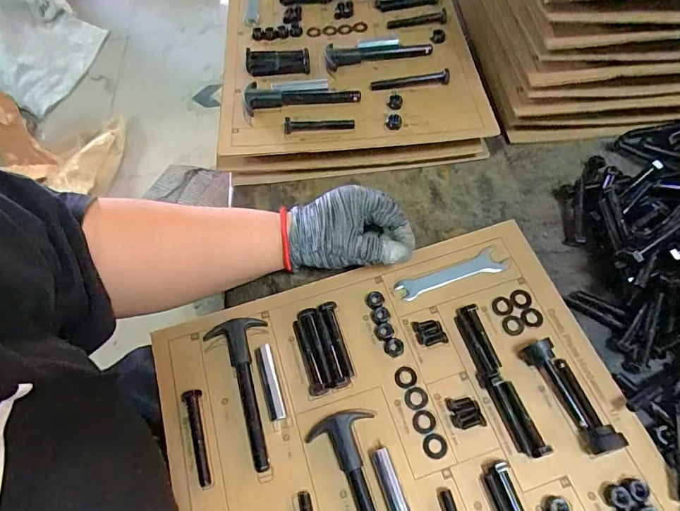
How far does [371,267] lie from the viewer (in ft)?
1.418

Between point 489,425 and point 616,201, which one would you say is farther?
point 616,201

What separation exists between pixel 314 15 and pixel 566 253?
444mm

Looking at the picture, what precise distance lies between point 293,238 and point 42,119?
5.477 feet

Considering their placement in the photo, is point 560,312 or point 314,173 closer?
point 560,312

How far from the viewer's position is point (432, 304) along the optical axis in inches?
16.43

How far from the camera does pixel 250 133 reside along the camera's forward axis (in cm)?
46.8

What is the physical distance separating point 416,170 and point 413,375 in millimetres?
239

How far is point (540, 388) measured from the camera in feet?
1.235

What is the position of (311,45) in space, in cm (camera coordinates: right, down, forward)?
(-3.8, -27.9, 57.5)

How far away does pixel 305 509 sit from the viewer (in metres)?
0.336

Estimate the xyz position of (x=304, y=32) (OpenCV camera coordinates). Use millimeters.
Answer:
(-47, -292, 565)

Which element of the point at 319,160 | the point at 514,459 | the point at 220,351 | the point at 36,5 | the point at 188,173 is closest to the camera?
the point at 514,459

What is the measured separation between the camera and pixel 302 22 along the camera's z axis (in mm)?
572

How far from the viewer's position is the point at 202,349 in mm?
403

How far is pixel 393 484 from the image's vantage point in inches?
13.26

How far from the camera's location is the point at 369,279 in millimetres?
431

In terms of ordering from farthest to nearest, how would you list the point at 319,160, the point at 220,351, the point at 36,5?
1. the point at 36,5
2. the point at 319,160
3. the point at 220,351

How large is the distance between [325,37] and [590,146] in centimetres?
35.5

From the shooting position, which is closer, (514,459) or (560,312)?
(514,459)

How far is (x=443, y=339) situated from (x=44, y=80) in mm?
1730

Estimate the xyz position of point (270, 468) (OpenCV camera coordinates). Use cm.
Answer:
(-5.7, 17.4, 35.4)

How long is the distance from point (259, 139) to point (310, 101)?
0.078 m
